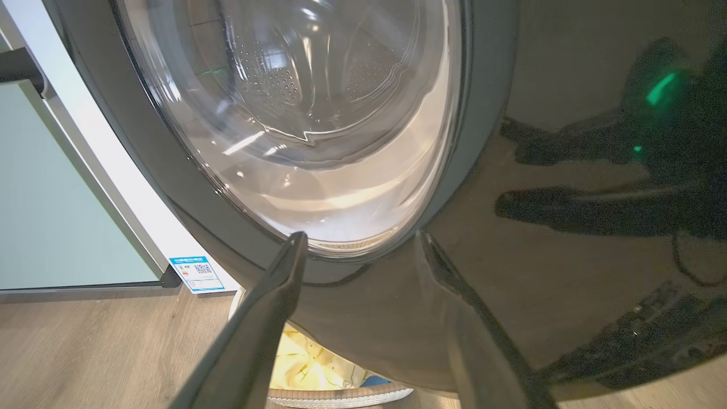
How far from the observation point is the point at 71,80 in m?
0.291

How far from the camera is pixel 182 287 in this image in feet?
2.051

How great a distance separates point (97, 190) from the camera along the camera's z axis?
388 millimetres

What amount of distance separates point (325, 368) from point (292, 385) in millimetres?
52

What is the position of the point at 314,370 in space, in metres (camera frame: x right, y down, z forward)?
(-0.072, 0.262, 0.422)

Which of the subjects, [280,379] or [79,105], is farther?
[280,379]

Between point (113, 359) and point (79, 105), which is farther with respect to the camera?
point (113, 359)

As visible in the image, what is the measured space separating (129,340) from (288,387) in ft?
1.275

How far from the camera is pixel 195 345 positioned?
1.727 feet

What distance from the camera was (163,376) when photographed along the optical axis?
19.11 inches

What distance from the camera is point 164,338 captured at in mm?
541

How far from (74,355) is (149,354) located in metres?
0.163

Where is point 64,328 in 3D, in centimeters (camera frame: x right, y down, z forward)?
(-63.5, 27.8, 55.8)

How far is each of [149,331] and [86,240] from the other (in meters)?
0.229

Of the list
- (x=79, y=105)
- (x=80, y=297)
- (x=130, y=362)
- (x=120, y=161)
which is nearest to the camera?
(x=79, y=105)

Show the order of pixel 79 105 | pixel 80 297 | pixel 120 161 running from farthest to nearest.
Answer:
1. pixel 80 297
2. pixel 120 161
3. pixel 79 105

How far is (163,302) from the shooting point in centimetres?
60.1

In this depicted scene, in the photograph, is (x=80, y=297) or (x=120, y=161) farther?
(x=80, y=297)

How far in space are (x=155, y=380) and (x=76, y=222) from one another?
305mm

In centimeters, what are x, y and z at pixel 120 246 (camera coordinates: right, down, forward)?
(-41.3, 8.2, 46.5)

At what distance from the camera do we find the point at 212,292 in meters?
0.596

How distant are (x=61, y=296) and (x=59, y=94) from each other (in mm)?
592

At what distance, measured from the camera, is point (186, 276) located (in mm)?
535
